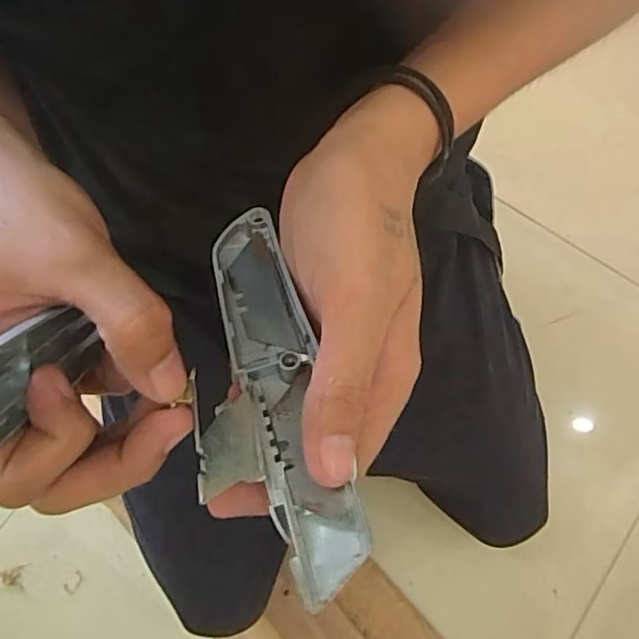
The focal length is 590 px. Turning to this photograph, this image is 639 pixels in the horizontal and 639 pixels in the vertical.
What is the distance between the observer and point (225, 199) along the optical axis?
314mm

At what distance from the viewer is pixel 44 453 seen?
6.46 inches

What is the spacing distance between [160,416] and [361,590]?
540 mm

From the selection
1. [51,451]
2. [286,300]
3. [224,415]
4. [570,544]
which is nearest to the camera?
[51,451]

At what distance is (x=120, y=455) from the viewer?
0.181 m

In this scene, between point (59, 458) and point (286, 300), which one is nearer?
point (59, 458)

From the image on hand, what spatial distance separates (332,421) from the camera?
0.178 metres

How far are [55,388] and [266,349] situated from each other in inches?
2.92

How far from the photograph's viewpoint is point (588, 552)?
0.674m

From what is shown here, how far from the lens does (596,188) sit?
794 mm

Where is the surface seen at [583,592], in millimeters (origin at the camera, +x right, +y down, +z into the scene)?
(303, 313, 665)

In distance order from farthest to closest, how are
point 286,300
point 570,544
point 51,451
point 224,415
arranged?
point 570,544 → point 286,300 → point 224,415 → point 51,451

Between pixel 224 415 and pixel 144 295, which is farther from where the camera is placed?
pixel 224 415

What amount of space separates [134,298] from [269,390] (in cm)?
6.3

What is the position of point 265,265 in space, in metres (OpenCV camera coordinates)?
(-0.022, -0.021, 0.235)

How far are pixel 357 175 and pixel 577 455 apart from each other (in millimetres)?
638

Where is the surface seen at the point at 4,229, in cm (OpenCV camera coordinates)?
(-9.4, -2.7, 17.8)

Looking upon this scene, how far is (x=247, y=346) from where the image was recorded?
0.721ft

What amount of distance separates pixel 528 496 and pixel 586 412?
6.67 inches

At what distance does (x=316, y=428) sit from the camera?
0.587 ft

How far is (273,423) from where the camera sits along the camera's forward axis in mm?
198

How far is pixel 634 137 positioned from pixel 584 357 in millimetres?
325

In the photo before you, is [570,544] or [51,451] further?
[570,544]
